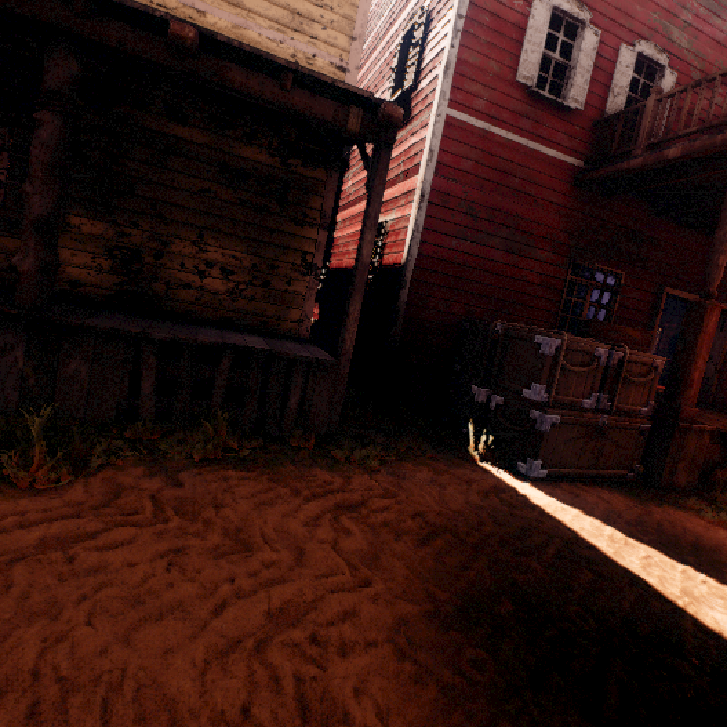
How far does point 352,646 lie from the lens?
224 centimetres

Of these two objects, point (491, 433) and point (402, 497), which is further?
point (491, 433)

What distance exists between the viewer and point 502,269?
7883 mm

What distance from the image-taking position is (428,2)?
797 cm

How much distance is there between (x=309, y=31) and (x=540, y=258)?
17.3 ft

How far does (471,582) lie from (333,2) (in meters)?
7.37

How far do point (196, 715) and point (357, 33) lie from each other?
762 cm

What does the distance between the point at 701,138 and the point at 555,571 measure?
627cm

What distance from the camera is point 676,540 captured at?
14.4ft

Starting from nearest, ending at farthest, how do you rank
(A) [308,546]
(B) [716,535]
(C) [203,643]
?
1. (C) [203,643]
2. (A) [308,546]
3. (B) [716,535]

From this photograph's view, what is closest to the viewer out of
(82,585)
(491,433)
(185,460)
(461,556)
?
(82,585)

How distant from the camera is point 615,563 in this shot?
3.68m

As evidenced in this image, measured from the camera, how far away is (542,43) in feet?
23.7

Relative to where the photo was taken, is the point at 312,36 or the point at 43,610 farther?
the point at 312,36

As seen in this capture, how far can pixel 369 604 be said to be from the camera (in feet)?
8.38

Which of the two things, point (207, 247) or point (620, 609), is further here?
point (207, 247)

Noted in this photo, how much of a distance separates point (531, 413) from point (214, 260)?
473 centimetres

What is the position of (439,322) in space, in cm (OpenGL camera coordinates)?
(133, 73, -767)

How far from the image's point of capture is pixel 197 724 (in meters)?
1.71

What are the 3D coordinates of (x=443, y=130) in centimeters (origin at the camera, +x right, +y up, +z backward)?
(131, 381, -705)

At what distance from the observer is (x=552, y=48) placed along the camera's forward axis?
1081cm

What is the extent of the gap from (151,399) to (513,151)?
6.95 metres

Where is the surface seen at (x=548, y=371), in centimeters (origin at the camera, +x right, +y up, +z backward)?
(225, -9, -533)
